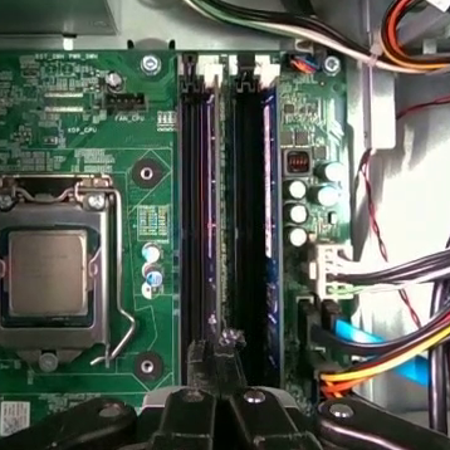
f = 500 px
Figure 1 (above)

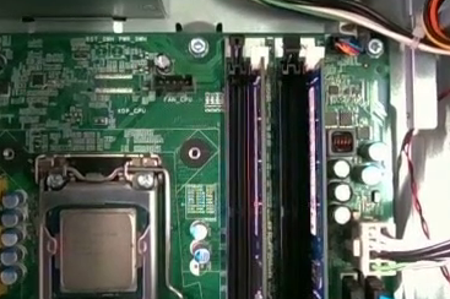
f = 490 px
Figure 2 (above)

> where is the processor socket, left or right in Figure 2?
left
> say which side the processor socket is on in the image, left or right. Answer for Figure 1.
left
